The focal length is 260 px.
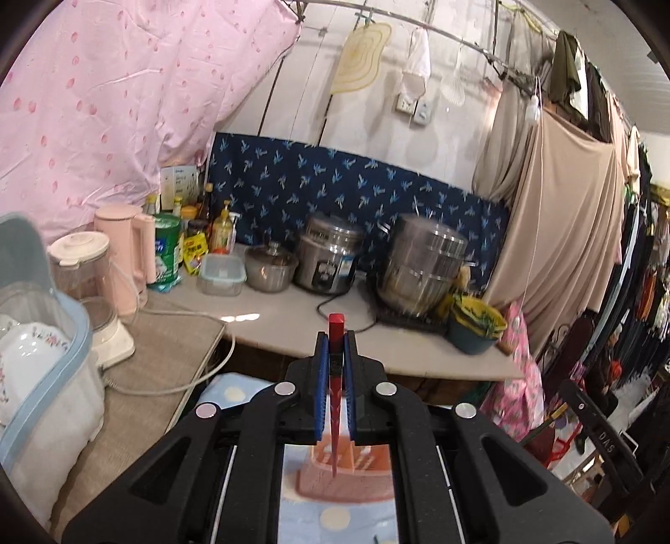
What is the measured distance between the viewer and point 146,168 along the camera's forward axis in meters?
0.60

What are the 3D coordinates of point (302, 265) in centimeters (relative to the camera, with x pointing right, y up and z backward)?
(-11.6, 1.9, -90.5)

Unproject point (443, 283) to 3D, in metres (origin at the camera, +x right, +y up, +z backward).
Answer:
(0.369, -0.043, -0.829)

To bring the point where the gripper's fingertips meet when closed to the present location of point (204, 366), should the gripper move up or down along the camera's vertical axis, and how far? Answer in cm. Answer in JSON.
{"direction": "down", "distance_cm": 15.9}

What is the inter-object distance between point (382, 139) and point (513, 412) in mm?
1390

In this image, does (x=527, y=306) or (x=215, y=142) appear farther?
(x=527, y=306)

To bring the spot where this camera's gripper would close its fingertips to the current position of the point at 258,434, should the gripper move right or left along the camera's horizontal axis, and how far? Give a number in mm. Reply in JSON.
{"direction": "left", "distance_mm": 18}

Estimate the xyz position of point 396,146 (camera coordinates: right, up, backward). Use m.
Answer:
(0.285, 0.591, -1.094)

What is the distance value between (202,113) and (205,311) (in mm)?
708

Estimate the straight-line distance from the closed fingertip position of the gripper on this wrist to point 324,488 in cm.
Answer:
33.5

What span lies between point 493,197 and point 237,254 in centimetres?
124.7

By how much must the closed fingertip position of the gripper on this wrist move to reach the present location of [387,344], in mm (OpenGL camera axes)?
(160, -192, -633)

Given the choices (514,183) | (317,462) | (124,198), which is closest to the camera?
(317,462)

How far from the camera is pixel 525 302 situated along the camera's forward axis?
1.11 metres

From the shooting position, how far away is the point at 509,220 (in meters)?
1.04

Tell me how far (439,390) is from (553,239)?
36.82 inches

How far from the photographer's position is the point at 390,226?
1085 millimetres

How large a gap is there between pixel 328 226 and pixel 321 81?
2.444 ft

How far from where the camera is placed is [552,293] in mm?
1029

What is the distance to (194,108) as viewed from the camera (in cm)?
67.7

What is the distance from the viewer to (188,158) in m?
0.85

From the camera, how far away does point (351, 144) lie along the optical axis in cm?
108.6

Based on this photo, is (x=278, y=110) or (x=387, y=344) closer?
(x=387, y=344)

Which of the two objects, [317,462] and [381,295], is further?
[381,295]

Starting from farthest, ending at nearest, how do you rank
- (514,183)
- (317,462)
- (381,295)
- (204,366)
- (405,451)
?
1. (514,183)
2. (381,295)
3. (204,366)
4. (317,462)
5. (405,451)

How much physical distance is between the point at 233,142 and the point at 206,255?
533 millimetres

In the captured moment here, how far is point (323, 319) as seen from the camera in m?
0.80
